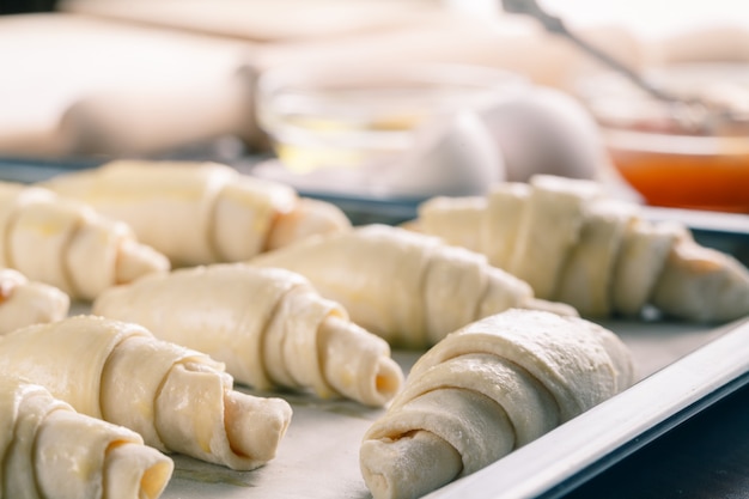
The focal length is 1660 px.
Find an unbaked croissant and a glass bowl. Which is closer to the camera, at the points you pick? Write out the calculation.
Unbaked croissant: at (403, 283), depth ≈ 52.2 cm
Glass bowl: at (364, 109), depth ≈ 70.8 cm
Depths: 52.2 < 70.8
Answer: unbaked croissant
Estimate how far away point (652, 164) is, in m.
0.65
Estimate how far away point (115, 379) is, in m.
0.45
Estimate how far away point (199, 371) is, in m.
0.45
